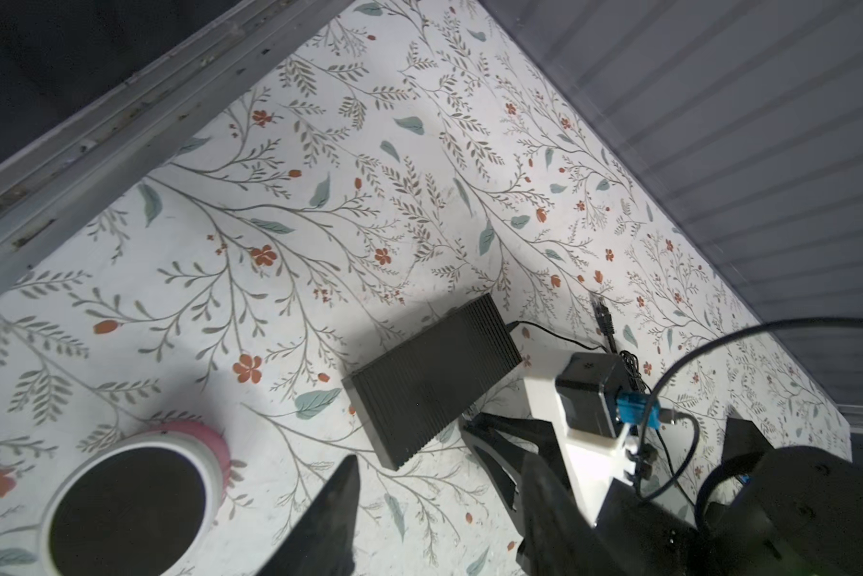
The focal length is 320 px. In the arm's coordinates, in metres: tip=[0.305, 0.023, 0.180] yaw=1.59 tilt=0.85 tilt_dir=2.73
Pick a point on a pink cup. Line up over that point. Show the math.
Pink cup: at (144, 498)
Spot straight below the gripper: (338, 423)
Gap right in the image ≈ -0.092 m
Gap up in the image ≈ -0.021 m
Image right, in the arm's axes = (cos(yaw), sin(yaw)) = (cos(1.59), sin(1.59)) = (-0.019, 1.000)
Image up, in the arm's axes = (-sin(yaw), cos(yaw)) = (-1.000, -0.019)
Move = gap right × image right + gap up × image up = -0.092 × (-0.019, 1.000) + (-0.021) × (-1.000, -0.019) = (0.023, -0.092) m
New position = tip + move = (0.305, 0.023) + (0.023, -0.092) = (0.328, -0.069) m
Distance to move = √(0.023² + (-0.092)²) = 0.095 m
Lined up already (within 0.02 m)? 0.095 ≥ 0.02, so no
